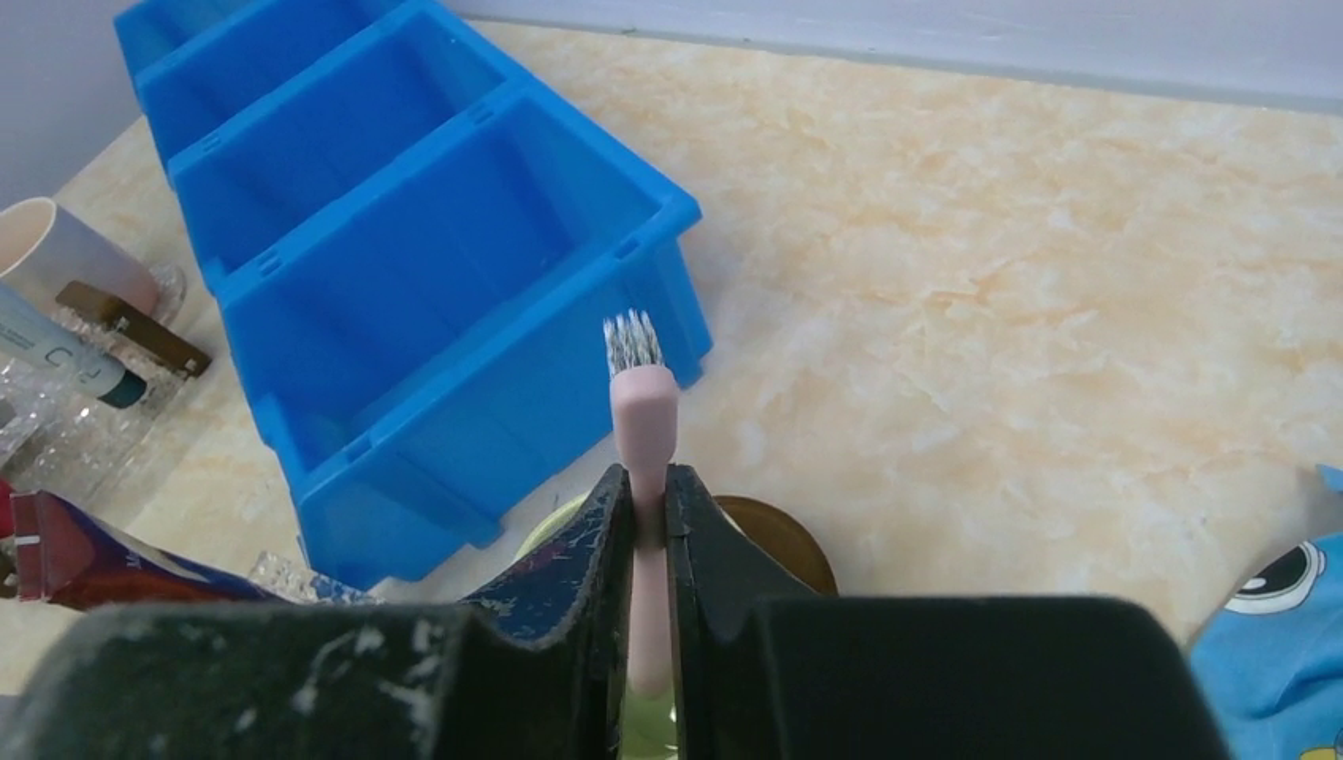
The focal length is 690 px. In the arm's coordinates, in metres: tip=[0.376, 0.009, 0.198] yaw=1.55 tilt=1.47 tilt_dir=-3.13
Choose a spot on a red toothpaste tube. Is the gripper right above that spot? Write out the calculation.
Red toothpaste tube: pixel (86, 566)
Where the gripper would land: (764, 660)
Gap right in the picture: about -0.180 m
Gap up in the picture: about 0.002 m
Picture right, in the arm's axes = (cos(yaw), sin(yaw)) = (cos(1.55), sin(1.55)) = (0.021, 1.000)
Picture up, in the arm's axes = (-sin(yaw), cos(yaw)) = (-1.000, 0.021)
Move = gap right * picture right + gap up * picture up = -0.180 * (0.021, 1.000) + 0.002 * (-1.000, 0.021) = (-0.006, -0.180) m
Goal = tip + move = (0.376, 0.009) + (-0.006, -0.180) = (0.370, -0.171) m
Distance to move = sqrt((-0.006)^2 + (-0.180)^2) = 0.180 m
Lined up (within 0.02 m)? 0.180 >= 0.02, so no
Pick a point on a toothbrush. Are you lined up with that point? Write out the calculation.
Toothbrush: pixel (645, 391)
Where the gripper would land: (764, 660)
Gap right in the picture: about 0.013 m (measured parallel to the ground, though from here the point appears left of the landing spot)
Gap up in the picture: about -0.011 m (measured parallel to the ground, though from here the point appears above the landing spot)
Picture right, in the arm's axes = (cos(yaw), sin(yaw)) = (cos(1.55), sin(1.55)) = (0.021, 1.000)
Picture up, in the arm's axes = (-sin(yaw), cos(yaw)) = (-1.000, 0.021)
Move = gap right * picture right + gap up * picture up = 0.013 * (0.021, 1.000) + (-0.011) * (-1.000, 0.021) = (0.011, 0.013) m
Goal = tip + move = (0.376, 0.009) + (0.011, 0.013) = (0.387, 0.022) m
Distance to move = sqrt(0.011^2 + 0.013^2) = 0.017 m
Lined up (within 0.02 m)? 0.017 < 0.02, so yes
